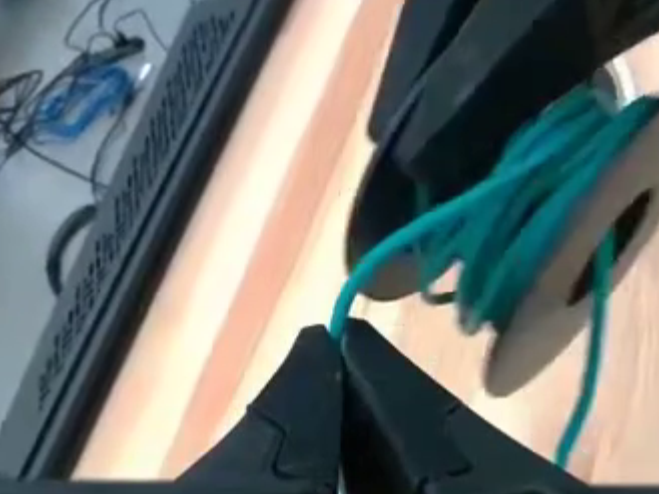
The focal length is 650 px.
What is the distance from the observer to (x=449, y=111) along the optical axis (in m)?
0.102

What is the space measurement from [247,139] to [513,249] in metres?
0.285

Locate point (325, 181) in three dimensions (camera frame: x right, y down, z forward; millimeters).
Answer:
(-3, -34, 334)

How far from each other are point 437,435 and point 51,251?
5.634 feet

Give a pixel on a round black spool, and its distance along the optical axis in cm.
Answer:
(577,247), 11.0 cm

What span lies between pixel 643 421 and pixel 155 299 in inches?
9.33

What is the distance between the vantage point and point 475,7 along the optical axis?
0.105 meters

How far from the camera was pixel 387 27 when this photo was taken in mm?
365

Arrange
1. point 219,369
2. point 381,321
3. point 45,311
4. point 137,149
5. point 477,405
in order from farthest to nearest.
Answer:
point 45,311
point 137,149
point 219,369
point 381,321
point 477,405

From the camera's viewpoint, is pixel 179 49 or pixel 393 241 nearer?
pixel 393 241

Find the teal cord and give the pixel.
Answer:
[515,219]

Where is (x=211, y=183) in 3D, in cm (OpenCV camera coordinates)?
(-6.9, -3.7, 37.1)

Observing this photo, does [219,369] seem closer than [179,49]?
Yes

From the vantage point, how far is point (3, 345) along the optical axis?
1568 mm

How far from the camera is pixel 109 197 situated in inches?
27.69

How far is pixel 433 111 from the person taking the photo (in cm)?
10.3

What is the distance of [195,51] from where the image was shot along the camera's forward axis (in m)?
0.757

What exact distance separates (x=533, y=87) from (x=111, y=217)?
64.0cm

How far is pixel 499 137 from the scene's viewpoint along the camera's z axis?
0.107 metres
